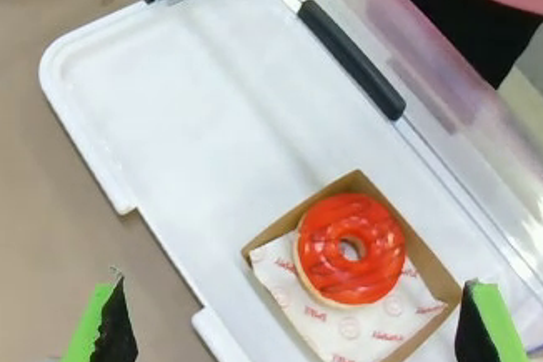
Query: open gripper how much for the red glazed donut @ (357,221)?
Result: 87 millimeters
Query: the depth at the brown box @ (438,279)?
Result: 484 millimeters
